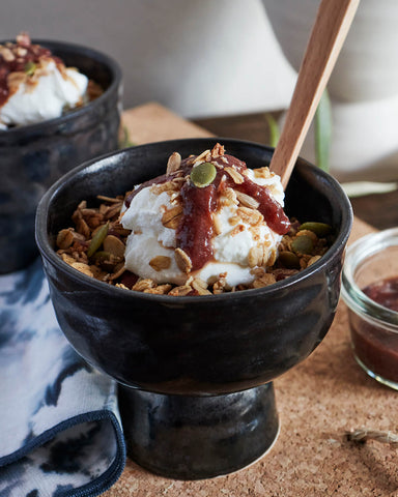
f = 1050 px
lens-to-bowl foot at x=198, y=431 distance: 42.5 cm
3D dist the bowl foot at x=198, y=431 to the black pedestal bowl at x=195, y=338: 6.9 cm
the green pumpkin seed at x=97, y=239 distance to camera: 42.8 cm
